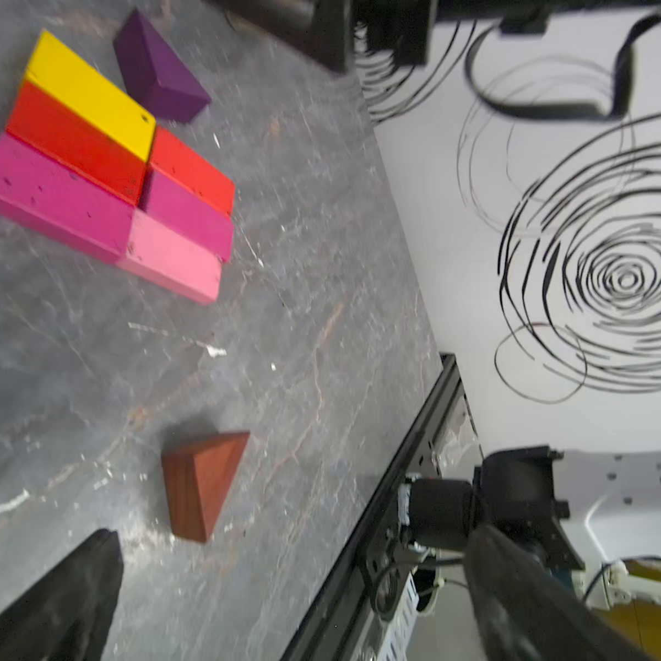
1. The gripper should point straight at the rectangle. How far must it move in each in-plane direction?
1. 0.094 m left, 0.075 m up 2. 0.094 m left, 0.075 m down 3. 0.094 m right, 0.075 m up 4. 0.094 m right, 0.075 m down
1. 0.094 m left, 0.075 m up
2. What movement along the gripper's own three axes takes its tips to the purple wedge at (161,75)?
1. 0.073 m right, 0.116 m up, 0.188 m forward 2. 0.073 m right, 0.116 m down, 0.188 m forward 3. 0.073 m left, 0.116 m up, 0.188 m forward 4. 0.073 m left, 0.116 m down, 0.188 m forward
3. 0.073 m left, 0.116 m up, 0.188 m forward
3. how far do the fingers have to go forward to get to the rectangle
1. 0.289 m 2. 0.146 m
2. 0.146 m
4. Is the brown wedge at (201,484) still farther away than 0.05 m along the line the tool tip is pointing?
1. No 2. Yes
2. Yes
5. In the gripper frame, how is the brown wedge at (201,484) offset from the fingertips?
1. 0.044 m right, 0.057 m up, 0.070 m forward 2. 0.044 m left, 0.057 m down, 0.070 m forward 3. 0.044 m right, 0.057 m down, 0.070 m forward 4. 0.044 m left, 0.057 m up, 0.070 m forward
2. 0.044 m left, 0.057 m down, 0.070 m forward
